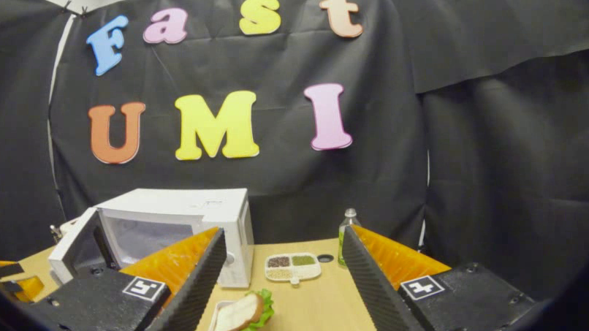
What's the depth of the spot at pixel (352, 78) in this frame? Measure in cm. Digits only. 88.9
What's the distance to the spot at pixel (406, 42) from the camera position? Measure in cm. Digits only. 90.3
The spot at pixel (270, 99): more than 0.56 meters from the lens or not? yes
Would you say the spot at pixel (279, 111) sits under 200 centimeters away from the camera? yes
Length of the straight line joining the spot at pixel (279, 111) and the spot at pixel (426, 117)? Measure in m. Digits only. 0.655
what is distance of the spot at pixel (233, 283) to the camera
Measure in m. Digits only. 0.519
